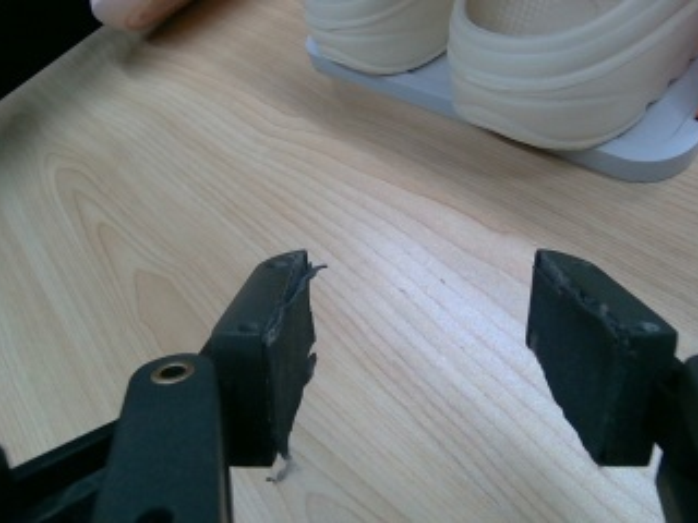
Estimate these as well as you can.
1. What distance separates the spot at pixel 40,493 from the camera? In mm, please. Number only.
64
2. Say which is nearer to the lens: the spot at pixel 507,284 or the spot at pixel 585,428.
spot at pixel 585,428
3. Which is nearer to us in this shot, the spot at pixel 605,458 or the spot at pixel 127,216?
spot at pixel 605,458
